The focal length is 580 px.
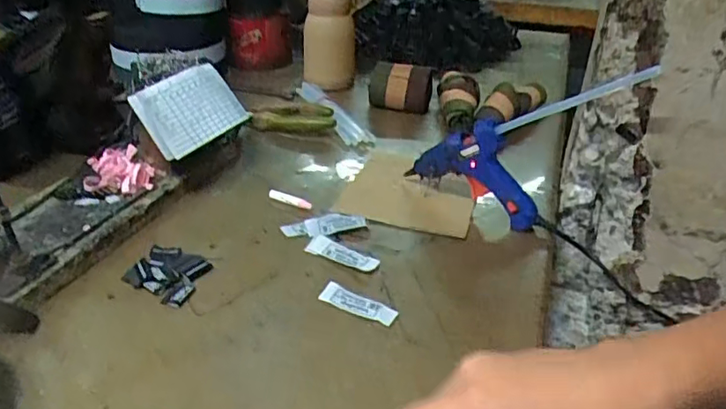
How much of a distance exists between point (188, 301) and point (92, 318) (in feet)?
0.234

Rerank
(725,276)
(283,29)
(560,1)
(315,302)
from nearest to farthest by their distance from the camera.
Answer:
(315,302) → (725,276) → (283,29) → (560,1)

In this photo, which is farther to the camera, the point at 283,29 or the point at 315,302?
the point at 283,29

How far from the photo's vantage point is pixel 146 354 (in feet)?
1.339

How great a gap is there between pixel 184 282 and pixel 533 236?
317mm

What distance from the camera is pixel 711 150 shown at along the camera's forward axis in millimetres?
463

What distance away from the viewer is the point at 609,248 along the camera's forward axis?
0.558 metres

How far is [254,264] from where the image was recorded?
501mm

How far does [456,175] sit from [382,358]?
0.224 meters

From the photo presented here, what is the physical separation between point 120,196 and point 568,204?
1.481 ft

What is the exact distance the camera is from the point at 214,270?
1.608 ft

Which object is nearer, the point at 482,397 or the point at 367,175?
the point at 482,397

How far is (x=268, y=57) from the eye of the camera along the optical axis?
0.963m

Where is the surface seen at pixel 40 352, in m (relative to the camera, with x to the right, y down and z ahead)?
(-0.226, 0.104, 0.408)

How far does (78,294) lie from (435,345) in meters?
0.287

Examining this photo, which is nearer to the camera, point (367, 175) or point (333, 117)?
point (367, 175)

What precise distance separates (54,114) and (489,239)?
484 mm

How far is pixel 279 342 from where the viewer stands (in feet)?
1.405

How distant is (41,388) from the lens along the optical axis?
38.2 centimetres

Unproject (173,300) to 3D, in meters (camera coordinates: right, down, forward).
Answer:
(-0.149, 0.075, 0.456)

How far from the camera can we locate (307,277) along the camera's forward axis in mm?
490

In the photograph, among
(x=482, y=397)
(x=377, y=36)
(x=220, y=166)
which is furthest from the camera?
(x=377, y=36)

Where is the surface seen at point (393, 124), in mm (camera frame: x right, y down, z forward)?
(42, -109, 794)
